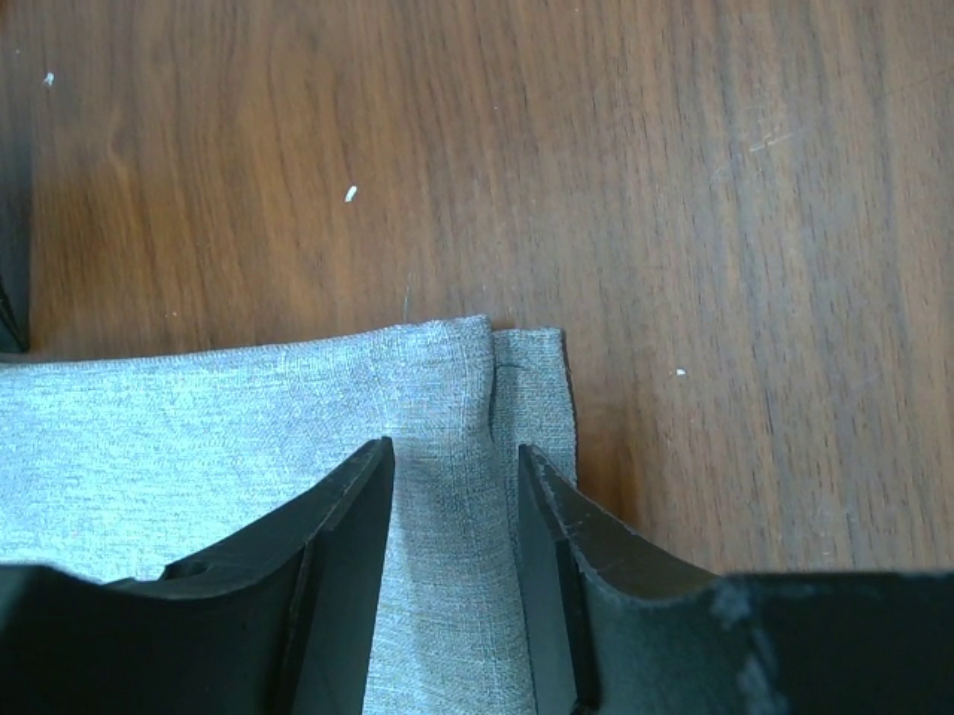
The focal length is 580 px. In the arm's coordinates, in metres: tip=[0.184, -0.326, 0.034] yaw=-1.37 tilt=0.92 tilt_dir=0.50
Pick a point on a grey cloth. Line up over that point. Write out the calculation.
Grey cloth: pixel (137, 462)
Spot straight below the gripper: (461, 455)
Gap right in the image ≈ -0.108 m
Gap up in the image ≈ -0.008 m
Image right, in the arm's axes = (cos(yaw), sin(yaw)) = (cos(-1.37), sin(-1.37)) = (0.199, -0.980)
Image up, in the arm's axes = (-sin(yaw), cos(yaw)) = (0.980, 0.199)
Move = gap right × image right + gap up × image up = -0.108 × (0.199, -0.980) + (-0.008) × (0.980, 0.199) = (-0.029, 0.104) m
Target = tip + move = (0.184, -0.326) + (-0.029, 0.104) = (0.155, -0.222) m
Length of the move = √((-0.029)² + 0.104²) = 0.108 m
Lined up before the move (within 0.02 m)? 0.108 ≥ 0.02, so no
